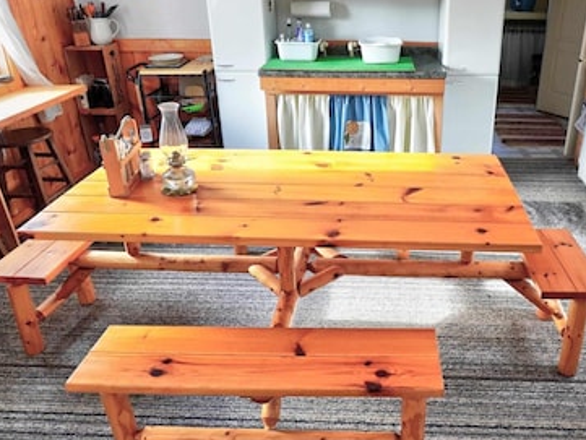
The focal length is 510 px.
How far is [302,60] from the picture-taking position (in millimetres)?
3652

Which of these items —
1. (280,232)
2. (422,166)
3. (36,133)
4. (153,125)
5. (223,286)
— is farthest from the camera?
(153,125)

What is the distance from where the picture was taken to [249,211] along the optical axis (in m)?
1.86

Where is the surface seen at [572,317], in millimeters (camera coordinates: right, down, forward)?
(1097, 386, 1894)

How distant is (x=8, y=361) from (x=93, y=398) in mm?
496

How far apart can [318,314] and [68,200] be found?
3.81ft

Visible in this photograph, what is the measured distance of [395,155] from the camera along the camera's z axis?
2.24 m

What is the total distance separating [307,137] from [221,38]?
0.91 meters

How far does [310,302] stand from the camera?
2571 mm

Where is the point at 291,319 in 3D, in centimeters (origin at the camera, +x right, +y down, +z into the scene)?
(1, 43, 231)

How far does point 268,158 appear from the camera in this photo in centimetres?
228

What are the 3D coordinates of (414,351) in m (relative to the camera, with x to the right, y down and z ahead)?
(0.39, 0.41, 1.61)

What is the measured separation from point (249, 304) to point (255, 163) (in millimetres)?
761

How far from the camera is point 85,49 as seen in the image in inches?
156

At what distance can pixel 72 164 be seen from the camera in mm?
4211

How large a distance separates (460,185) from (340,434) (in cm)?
98

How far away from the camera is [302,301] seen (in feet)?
8.49

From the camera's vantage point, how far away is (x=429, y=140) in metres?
3.52

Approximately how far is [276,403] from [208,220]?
69cm

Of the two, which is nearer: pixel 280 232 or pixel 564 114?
pixel 280 232

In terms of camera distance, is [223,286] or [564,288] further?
[223,286]

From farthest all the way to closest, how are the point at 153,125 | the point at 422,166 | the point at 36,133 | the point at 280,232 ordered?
the point at 153,125 > the point at 36,133 > the point at 422,166 > the point at 280,232

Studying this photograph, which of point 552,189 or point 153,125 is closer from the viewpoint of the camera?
point 552,189
